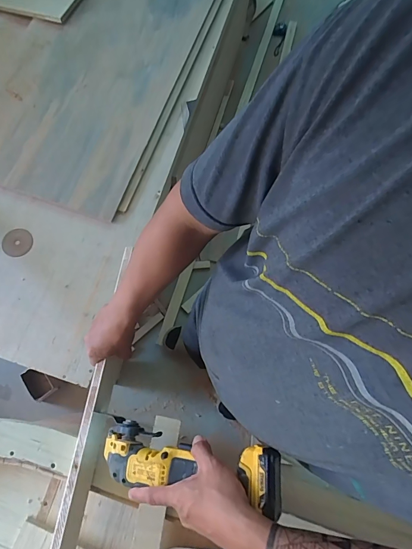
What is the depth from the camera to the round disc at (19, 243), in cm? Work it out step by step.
Edge pixels: (1, 243), (33, 243)
Actual span across the view ≈ 10.0 cm
Apparent span = 33 - 1 = 32 px
Focal length ≈ 330 px
Depth = focal length · actual span / apparent span = 330 · 10.0 / 32 = 103.1 cm
